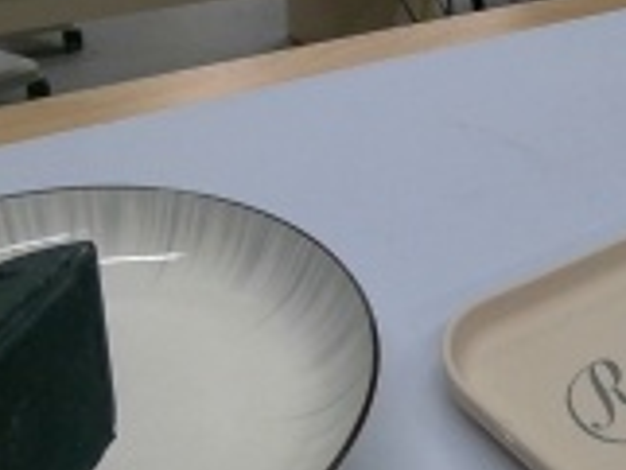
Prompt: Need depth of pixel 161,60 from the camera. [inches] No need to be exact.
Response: 81 in

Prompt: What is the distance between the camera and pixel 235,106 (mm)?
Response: 448 mm

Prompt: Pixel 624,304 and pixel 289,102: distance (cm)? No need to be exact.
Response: 22 cm

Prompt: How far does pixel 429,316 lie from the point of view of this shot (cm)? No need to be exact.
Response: 30 cm

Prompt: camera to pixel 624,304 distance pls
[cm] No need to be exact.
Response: 29 cm

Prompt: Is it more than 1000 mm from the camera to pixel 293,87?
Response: no

